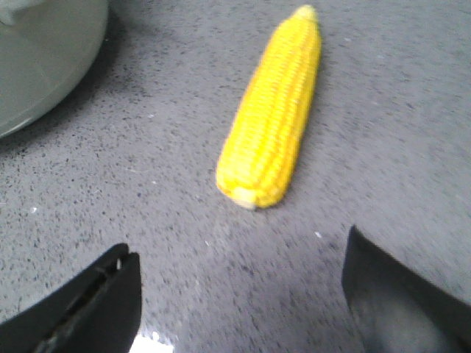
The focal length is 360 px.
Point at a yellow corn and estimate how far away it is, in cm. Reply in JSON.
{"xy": [257, 159], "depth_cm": 23.6}
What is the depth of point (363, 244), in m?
0.105
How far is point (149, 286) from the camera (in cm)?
25.1
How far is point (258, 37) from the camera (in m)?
0.336
